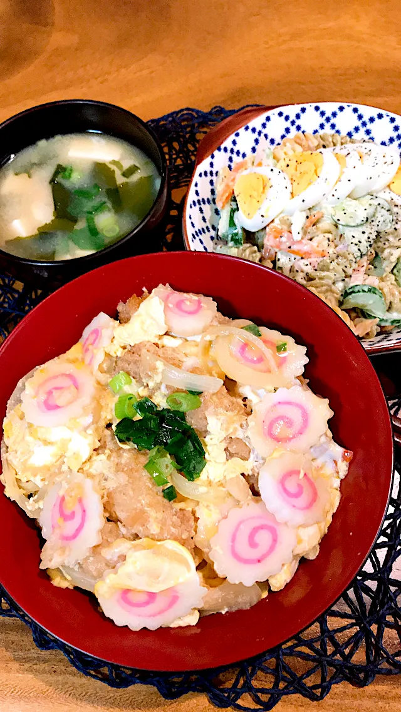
Camera distance of the hard boiled egg half seen at (260, 196) (metres)?
0.433
Is the distance from the camera to the point at (376, 493) greater than the distance to the point at (201, 188)? (yes/no)
no
Is the sliced onion seen at (182, 376) more distant from the camera than 0.2 meters? (yes/no)
yes
Depth estimate for the pink swirl fish cake seen at (71, 521), please. Give it in metres.
0.324
Quick one: depth of the point at (60, 403) (metres)?
0.342
Please estimate how far the hard boiled egg half seen at (260, 196) lies from the sliced onion seen at (182, 376). Give it in metres.
0.143
